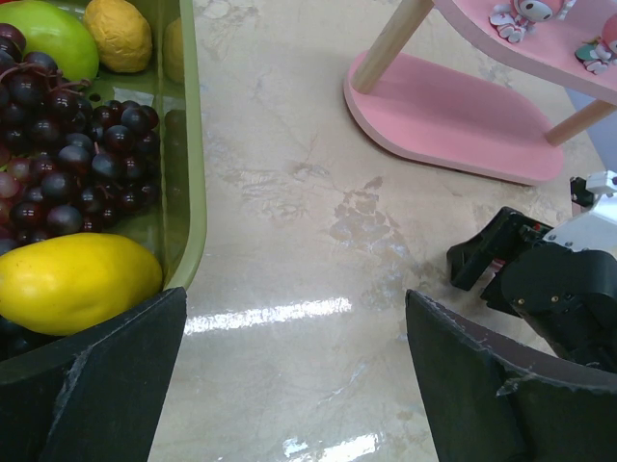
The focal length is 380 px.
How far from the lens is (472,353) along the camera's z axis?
0.085 metres

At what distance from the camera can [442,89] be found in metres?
0.552

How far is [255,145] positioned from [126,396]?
0.356 m

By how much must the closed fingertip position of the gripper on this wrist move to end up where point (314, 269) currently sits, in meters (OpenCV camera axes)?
(0.008, 0.013, 0.247)

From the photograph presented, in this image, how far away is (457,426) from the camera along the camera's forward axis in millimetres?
95

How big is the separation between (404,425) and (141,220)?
1.033 ft

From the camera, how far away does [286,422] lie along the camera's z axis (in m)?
0.328

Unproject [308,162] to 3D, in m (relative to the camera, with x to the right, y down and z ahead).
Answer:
(-0.007, -0.085, 0.445)

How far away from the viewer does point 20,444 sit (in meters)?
0.065

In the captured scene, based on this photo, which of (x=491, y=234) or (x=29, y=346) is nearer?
(x=29, y=346)

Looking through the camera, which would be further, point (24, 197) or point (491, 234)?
point (491, 234)

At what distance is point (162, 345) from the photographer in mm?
124

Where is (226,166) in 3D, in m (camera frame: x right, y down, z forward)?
(-0.095, -0.073, 0.401)

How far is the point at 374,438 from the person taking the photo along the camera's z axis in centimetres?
35.2

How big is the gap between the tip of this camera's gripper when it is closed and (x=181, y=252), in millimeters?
82

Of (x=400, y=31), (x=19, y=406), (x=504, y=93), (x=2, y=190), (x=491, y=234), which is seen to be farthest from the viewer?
(x=504, y=93)

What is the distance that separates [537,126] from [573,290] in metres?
0.471

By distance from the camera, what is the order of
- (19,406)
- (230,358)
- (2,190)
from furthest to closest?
(230,358)
(2,190)
(19,406)

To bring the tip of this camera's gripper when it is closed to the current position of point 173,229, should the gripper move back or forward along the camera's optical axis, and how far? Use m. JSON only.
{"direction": "forward", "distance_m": 0.119}

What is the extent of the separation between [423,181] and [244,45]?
29.3 cm

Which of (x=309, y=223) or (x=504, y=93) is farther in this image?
(x=504, y=93)

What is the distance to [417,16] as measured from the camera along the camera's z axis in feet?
1.245

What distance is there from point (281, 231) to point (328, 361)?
13.9 cm

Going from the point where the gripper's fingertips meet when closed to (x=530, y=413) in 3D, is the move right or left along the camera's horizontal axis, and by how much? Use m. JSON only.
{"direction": "right", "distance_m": 0.045}

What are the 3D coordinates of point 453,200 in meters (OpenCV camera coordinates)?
(0.191, -0.046, 0.515)

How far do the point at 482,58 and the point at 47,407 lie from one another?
80.3 centimetres

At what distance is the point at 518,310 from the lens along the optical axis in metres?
0.271
